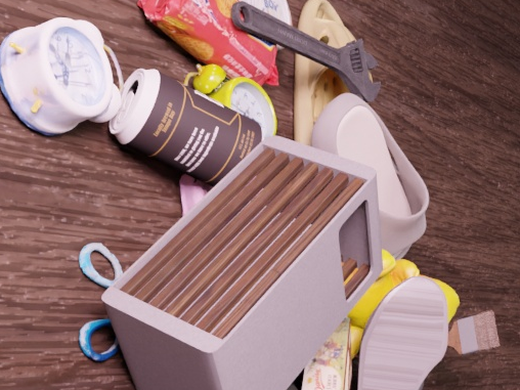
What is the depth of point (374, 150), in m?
1.05
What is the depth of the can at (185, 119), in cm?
84.2
